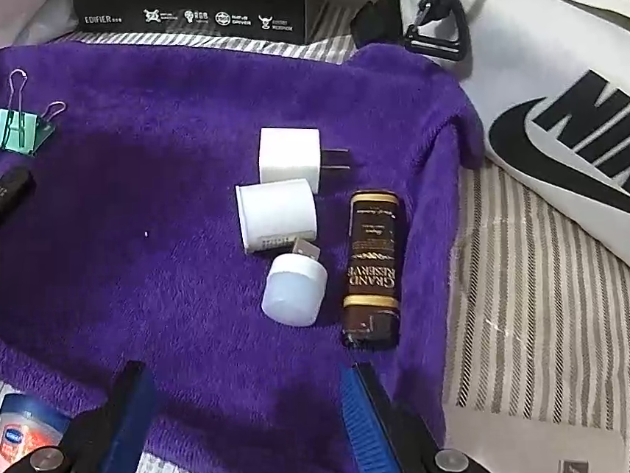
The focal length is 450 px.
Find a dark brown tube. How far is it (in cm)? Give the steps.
Pixel: (374, 269)
Edge pixels: (347, 268), (400, 272)
Apparent size = √((400 − 347)² + (272 − 268)²) = 53 px
Actual size ≈ 2.3 cm
Distance = focal length × actual size ÷ apparent size = 450 × 2.3 ÷ 53 = 19.5 cm
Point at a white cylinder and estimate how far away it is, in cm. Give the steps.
Pixel: (277, 217)
Edge pixels: (238, 221), (316, 211)
Apparent size = √((316 − 238)² + (221 − 211)²) = 79 px
Actual size ≈ 3.2 cm
Distance = focal length × actual size ÷ apparent size = 450 × 3.2 ÷ 79 = 18.2 cm
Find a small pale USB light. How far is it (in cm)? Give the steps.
Pixel: (295, 287)
Edge pixels: (285, 324), (308, 241)
Apparent size = √((308 − 285)² + (324 − 241)²) = 86 px
Actual size ≈ 3.6 cm
Distance = focal length × actual size ÷ apparent size = 450 × 3.6 ÷ 86 = 18.8 cm
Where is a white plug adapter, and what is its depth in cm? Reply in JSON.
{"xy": [291, 155], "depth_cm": 20.6}
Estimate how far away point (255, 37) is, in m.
0.325
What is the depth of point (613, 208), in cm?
16.7
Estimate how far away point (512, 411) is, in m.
0.157
